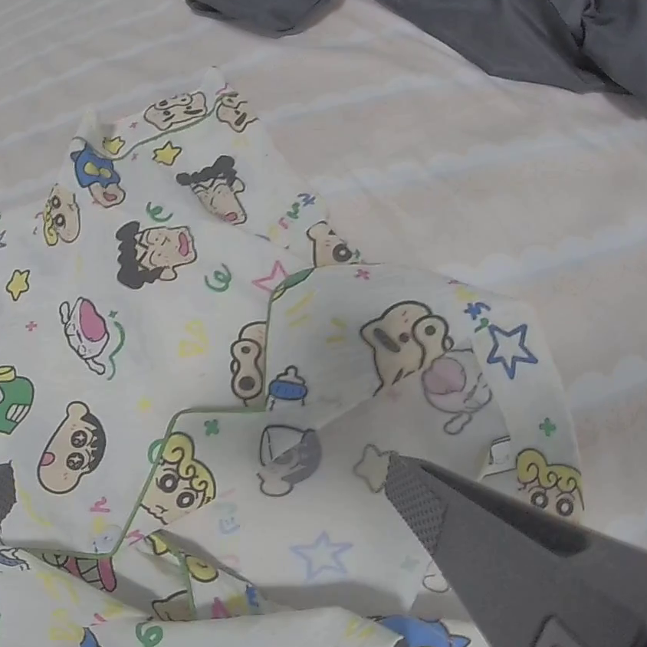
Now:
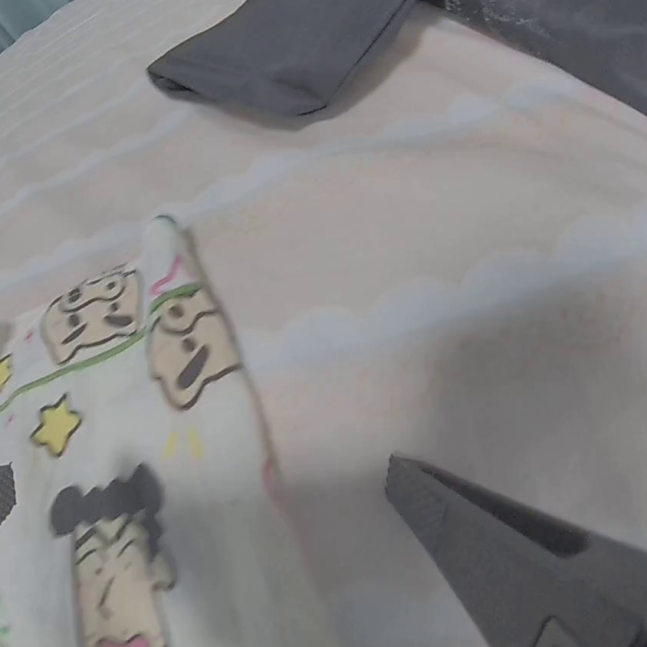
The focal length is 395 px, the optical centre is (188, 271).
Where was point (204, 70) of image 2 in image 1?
[228, 1]
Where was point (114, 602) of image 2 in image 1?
[216, 201]
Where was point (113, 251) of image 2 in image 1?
[177, 88]
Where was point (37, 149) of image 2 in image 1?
[87, 38]
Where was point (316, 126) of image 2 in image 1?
[286, 37]
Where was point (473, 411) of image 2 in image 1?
[349, 129]
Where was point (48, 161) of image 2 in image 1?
[103, 46]
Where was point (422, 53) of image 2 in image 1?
[343, 8]
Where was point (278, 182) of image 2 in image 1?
[268, 59]
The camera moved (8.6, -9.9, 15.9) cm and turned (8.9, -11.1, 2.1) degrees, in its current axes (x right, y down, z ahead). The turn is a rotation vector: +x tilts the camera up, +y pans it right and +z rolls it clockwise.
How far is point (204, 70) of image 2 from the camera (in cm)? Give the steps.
Match in image 1: (228, 1)
Lens distortion: too large to triangulate
Depth by eye: about 19.5 cm
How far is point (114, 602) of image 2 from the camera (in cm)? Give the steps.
Match in image 1: (216, 201)
Lens distortion: too large to triangulate
Depth by eye: about 8.9 cm
